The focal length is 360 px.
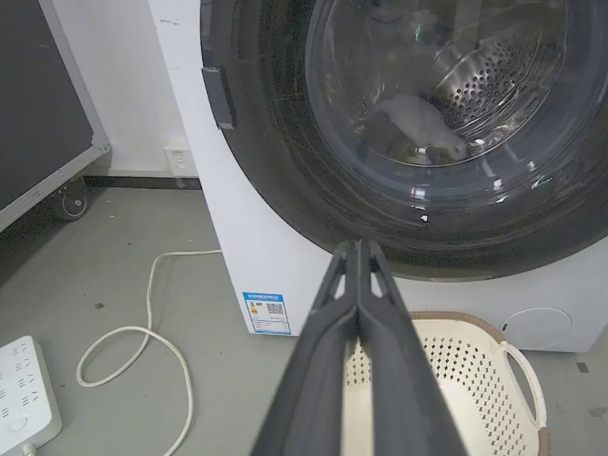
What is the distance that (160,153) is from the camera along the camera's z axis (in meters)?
1.18

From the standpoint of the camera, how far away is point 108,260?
0.99 m

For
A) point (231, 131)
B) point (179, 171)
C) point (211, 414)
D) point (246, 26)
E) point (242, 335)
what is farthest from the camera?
point (179, 171)

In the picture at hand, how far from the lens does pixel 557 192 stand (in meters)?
0.35

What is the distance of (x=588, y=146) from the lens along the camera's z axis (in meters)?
0.32

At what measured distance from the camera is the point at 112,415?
2.083 feet

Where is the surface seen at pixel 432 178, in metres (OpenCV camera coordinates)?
(0.171, -0.066, 0.453)

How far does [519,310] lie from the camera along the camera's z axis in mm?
513

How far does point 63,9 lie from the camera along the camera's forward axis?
97.5 cm

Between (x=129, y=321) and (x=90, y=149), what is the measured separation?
0.60 meters

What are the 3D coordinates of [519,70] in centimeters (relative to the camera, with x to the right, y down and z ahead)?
(23.8, -17.7, 35.9)

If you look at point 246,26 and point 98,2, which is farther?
point 98,2

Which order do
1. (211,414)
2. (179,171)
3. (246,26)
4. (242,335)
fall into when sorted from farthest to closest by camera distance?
(179,171)
(242,335)
(211,414)
(246,26)

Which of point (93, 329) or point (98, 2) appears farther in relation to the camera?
point (98, 2)

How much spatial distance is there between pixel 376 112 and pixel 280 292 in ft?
1.08

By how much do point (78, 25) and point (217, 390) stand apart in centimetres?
98.5

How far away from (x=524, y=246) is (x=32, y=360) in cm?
86.5

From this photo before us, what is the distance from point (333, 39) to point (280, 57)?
0.06 meters

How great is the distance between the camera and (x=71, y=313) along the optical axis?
850mm

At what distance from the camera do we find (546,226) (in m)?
0.37

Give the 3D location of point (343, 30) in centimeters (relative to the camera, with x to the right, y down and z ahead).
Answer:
(4.2, -20.8, 37.0)

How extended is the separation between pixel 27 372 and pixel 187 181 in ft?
2.23
